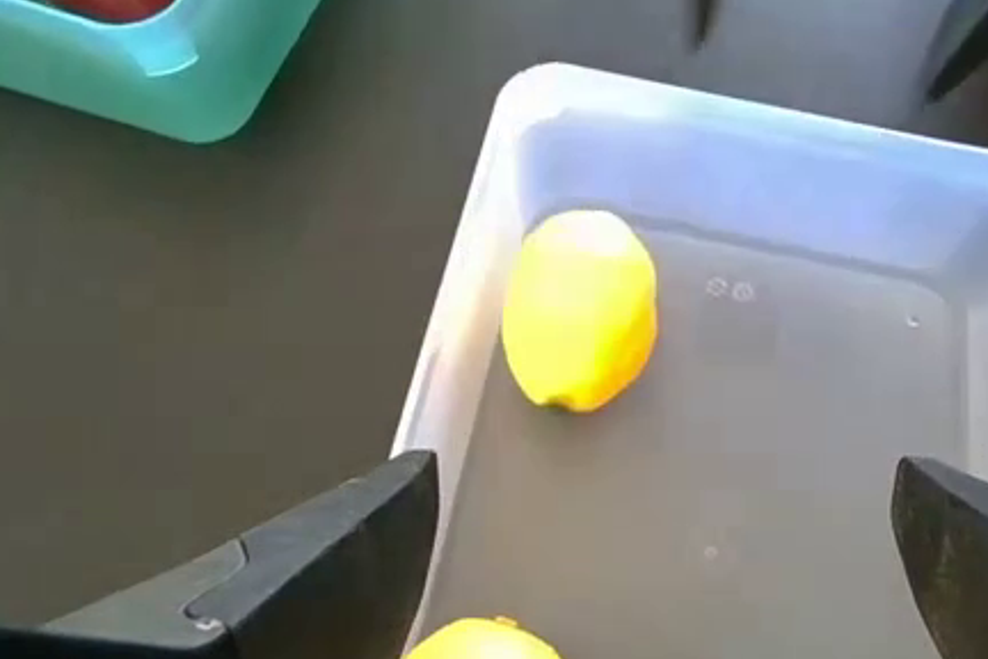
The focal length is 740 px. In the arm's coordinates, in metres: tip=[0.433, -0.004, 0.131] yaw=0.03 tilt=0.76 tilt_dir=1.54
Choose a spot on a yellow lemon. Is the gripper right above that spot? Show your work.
Yellow lemon: pixel (582, 284)
Spot straight below the gripper: (610, 593)
Offset right in the image ≈ -0.012 m
Offset up in the image ≈ 0.083 m
Image right, in the arm's axes = (cos(yaw), sin(yaw)) = (cos(0.03), sin(0.03)) = (1.000, 0.030)
Image up, in the arm's axes = (-sin(yaw), cos(yaw)) = (-0.030, 1.000)
Move = offset right × image right + offset up × image up = -0.012 × (1.000, 0.030) + 0.083 × (-0.030, 1.000) = (-0.014, 0.083) m
Target = tip + move = (0.433, -0.004) + (-0.014, 0.083) = (0.419, 0.079) m
Distance to move = √((-0.014)² + 0.083²) = 0.084 m
Lined up (within 0.02 m)? 0.084 ≥ 0.02, so no
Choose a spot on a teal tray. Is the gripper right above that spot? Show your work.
Teal tray: pixel (170, 74)
Spot straight below the gripper: (610, 593)
Offset right in the image ≈ -0.148 m
Offset up in the image ≈ 0.156 m
Image right, in the arm's axes = (cos(yaw), sin(yaw)) = (cos(0.03), sin(0.03)) = (1.000, 0.030)
Image up, in the arm's axes = (-sin(yaw), cos(yaw)) = (-0.030, 1.000)
Move = offset right × image right + offset up × image up = -0.148 × (1.000, 0.030) + 0.156 × (-0.030, 1.000) = (-0.153, 0.152) m
Target = tip + move = (0.433, -0.004) + (-0.153, 0.152) = (0.280, 0.148) m
Distance to move = √((-0.153)² + 0.152²) = 0.216 m
Lined up (within 0.02 m)? 0.216 ≥ 0.02, so no
